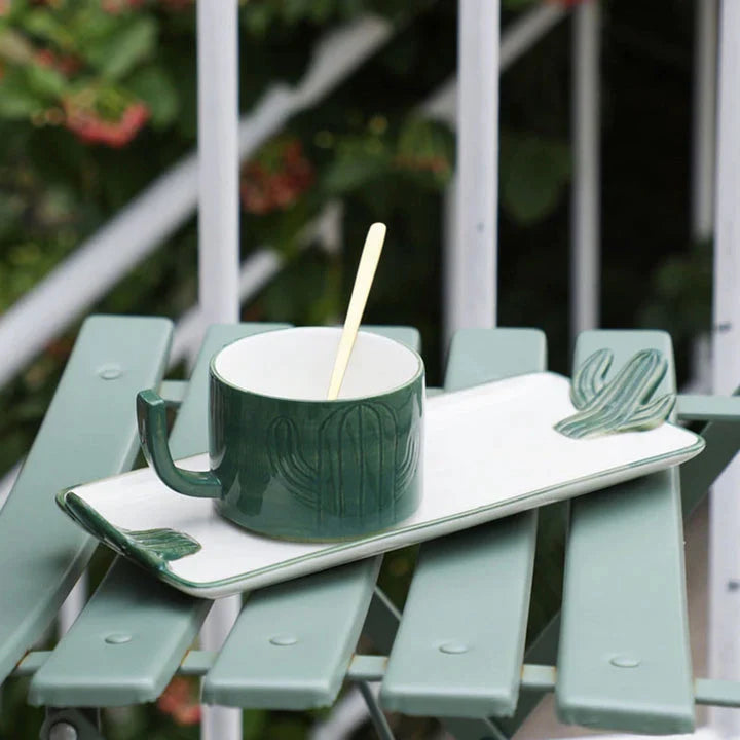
### Is the green ceramic mug near column 303, row 436's width under 0.05 m? Reply YES or NO.
NO

### Please work out how wide the green chair slat near column 627, row 590 is. Roughly is fine.
around 0.05 m

